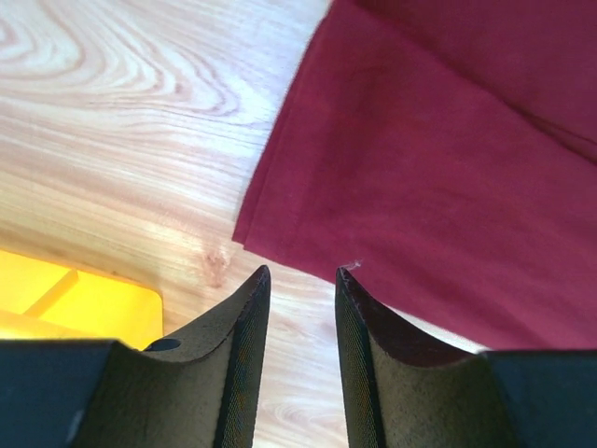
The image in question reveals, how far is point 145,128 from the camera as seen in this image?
17.1 centimetres

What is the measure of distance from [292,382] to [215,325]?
0.190m

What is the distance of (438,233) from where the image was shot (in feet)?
0.570

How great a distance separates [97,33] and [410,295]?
0.192 meters

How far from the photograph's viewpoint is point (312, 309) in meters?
0.215

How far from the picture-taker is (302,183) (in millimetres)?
171

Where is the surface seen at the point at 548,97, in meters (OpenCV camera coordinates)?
(0.091, -0.048, 0.134)

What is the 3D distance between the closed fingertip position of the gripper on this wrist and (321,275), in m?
0.050

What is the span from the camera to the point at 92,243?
8.49 inches

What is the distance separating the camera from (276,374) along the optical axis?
254mm

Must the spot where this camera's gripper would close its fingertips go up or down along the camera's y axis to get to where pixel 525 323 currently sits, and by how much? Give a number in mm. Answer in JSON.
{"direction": "down", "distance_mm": 31}

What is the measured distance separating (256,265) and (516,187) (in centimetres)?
13.4

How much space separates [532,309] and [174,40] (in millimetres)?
213

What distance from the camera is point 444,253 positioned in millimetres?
179

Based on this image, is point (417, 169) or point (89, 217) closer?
point (417, 169)

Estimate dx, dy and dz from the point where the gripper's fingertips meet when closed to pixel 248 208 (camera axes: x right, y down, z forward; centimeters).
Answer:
(-2.7, -2.9, 3.4)

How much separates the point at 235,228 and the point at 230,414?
129mm

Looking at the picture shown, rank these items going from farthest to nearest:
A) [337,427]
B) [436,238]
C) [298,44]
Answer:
[337,427] > [436,238] > [298,44]

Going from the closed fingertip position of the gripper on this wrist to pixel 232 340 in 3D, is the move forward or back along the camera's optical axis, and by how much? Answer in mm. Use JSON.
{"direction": "back", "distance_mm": 72}

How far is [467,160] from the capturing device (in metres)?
0.153

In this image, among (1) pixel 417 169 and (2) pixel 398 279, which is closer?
(1) pixel 417 169

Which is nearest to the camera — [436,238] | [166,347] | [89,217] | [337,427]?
[166,347]

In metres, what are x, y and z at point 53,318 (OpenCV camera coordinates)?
(-0.130, 0.048, 0.186)

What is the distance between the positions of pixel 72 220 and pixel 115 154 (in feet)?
0.193

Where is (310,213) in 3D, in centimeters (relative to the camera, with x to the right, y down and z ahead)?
(0.3, -0.7, 17.9)

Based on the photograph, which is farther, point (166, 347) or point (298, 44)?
point (298, 44)

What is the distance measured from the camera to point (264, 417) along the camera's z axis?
0.286 m
